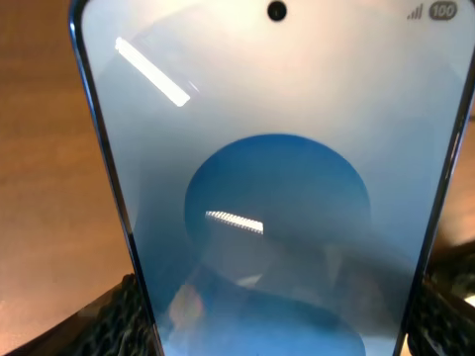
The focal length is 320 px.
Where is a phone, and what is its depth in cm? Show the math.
Location: (281, 107)
Endpoints: (110, 178), (448, 178)
Size in the image = 448 − 110 = 338 px
True size ≈ 7.5 cm
Distance from the camera = focal length × true size ÷ size in the image = 320 × 7.5 ÷ 338 = 7.1 cm
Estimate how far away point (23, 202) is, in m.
0.332
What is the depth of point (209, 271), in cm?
8.3
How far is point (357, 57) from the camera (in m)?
0.061
